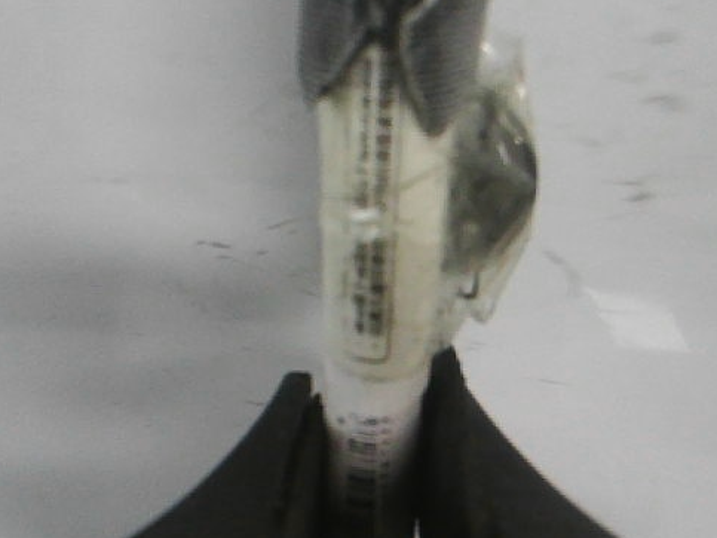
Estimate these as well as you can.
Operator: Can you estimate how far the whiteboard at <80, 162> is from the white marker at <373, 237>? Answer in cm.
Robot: ~8.6 centimeters
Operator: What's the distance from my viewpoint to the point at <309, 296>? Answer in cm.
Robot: ~16.0 centimeters
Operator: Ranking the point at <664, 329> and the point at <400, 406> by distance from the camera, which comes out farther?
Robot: the point at <664, 329>
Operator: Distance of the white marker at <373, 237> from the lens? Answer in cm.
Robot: ~9.1 centimeters
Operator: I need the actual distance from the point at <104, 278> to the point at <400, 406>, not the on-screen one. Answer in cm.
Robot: ~9.1 centimeters
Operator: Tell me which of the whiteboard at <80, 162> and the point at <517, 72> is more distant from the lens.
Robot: the whiteboard at <80, 162>
